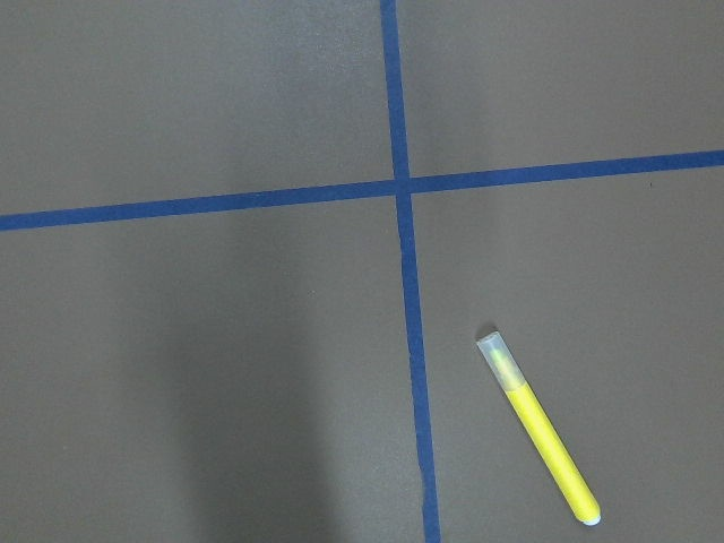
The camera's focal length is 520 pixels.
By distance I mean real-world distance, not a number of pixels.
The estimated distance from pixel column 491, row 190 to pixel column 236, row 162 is 0.167 m.
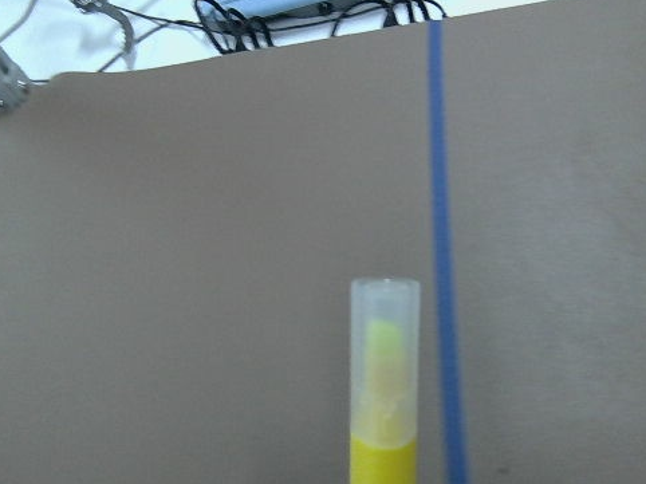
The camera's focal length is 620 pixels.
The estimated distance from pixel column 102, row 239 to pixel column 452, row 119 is 0.259 m.
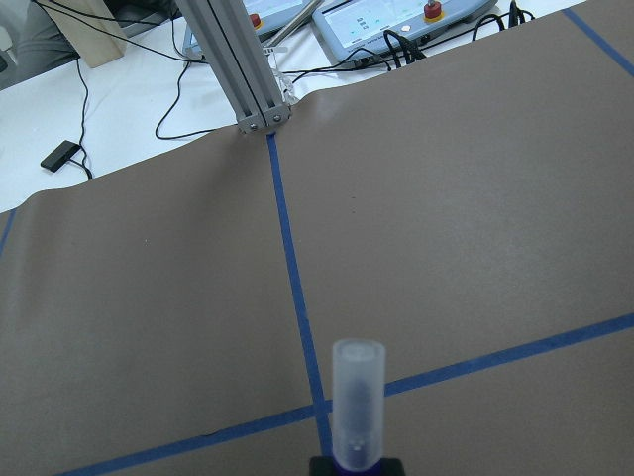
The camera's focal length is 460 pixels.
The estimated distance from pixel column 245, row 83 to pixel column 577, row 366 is 0.447 m.
